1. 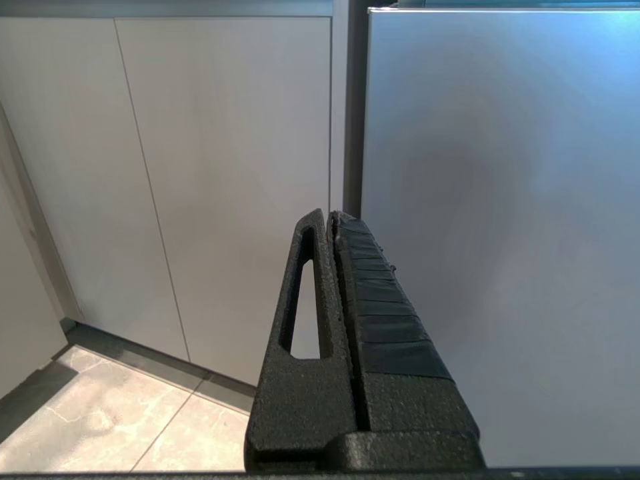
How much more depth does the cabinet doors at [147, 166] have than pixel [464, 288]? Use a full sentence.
The camera's distance to the cabinet doors at [147, 166] is greater than its distance to pixel [464, 288] by 208 millimeters.

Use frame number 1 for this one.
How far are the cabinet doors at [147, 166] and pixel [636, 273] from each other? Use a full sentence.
A string stretched from the cabinet doors at [147, 166] to pixel [636, 273] would measure 645 millimeters.

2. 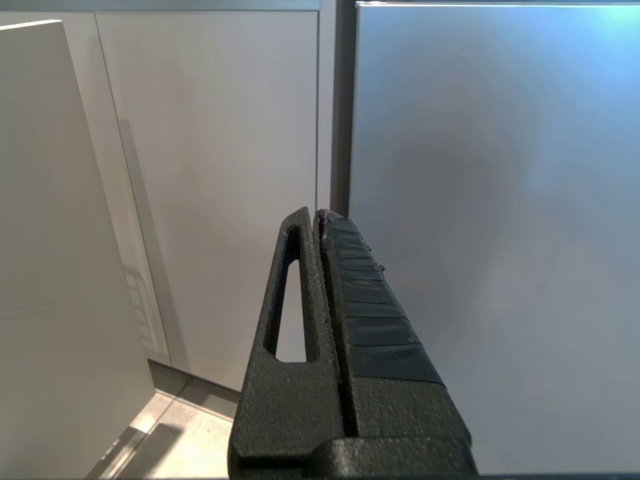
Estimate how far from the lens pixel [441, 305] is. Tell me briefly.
Looking through the camera, pixel [441, 305] is about 491 millimeters away.

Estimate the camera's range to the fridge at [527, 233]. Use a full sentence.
Relative to the camera, the fridge at [527, 233] sits at a depth of 418 millimeters.

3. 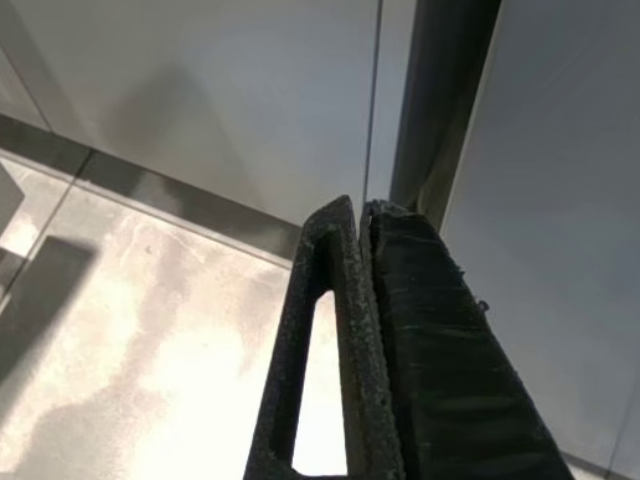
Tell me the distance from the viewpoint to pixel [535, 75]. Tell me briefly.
The camera depth at pixel [535, 75] is 292 millimeters.

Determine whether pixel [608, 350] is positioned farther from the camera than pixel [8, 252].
no

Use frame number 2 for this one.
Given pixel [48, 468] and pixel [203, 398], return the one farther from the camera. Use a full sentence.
Between pixel [48, 468] and pixel [203, 398], the greater distance from the camera belongs to pixel [203, 398].

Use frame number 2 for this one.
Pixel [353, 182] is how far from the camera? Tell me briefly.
Pixel [353, 182] lies at roughly 463 millimeters from the camera.

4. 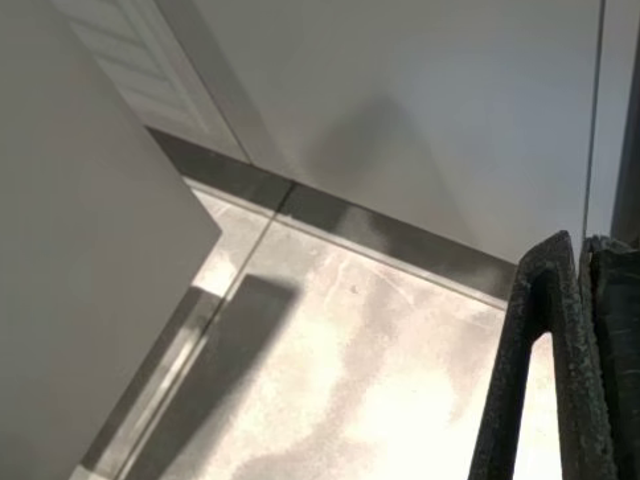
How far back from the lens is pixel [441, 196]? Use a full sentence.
In this image, the depth of pixel [441, 196] is roughly 651 millimeters.

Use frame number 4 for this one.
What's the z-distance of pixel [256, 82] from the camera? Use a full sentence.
From where the picture was taken, pixel [256, 82] is about 656 millimeters away.

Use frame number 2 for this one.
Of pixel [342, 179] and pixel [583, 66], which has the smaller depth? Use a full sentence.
Of pixel [342, 179] and pixel [583, 66], the one in front from the camera's view is pixel [583, 66].

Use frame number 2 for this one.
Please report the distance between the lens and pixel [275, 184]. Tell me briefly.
Along the camera's viewing axis, pixel [275, 184] is 594 millimeters out.

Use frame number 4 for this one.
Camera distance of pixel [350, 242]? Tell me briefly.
From the lens, pixel [350, 242] is about 866 millimeters away.

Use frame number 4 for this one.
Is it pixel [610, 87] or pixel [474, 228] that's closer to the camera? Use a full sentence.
Comparing how far pixel [610, 87] and pixel [474, 228] are from the camera, the nearer is pixel [610, 87].

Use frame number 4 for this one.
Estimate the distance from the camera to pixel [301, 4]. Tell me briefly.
The distance between the lens and pixel [301, 4] is 533 millimeters.

